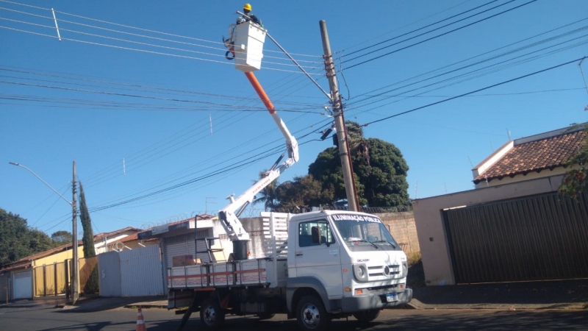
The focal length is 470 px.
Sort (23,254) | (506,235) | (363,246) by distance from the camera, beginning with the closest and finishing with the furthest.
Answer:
(363,246) → (506,235) → (23,254)

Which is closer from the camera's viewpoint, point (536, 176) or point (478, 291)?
point (478, 291)

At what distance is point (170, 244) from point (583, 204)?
17.2m

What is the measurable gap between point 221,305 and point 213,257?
55.1 inches

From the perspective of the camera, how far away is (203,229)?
20.5 m

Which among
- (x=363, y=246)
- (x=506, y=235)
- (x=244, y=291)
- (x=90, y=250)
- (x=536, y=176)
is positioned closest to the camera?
(x=363, y=246)

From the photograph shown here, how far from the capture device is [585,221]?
39.3 ft

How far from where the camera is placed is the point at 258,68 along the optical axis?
44.3 ft

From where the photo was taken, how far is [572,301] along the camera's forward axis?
1036cm

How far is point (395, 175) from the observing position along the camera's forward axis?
3300 centimetres

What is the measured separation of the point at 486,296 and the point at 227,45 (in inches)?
382

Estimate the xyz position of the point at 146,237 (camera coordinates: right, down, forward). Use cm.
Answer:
(-731, 356, 2342)

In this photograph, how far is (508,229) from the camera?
13.2 metres

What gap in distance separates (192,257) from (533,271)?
9.12 metres

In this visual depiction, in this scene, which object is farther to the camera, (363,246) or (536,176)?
(536,176)

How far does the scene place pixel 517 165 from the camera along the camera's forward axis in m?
18.5

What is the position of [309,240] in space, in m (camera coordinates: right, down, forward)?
(0.32, 1.54, 9.64)

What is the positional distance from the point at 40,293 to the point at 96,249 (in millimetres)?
4946

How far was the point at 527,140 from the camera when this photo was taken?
21312 millimetres

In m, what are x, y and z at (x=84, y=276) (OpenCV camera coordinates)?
(-12.67, 6.75, 28.59)

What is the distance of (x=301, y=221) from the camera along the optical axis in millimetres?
9922

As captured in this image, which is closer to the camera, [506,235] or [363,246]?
[363,246]

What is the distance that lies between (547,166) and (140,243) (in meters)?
21.2
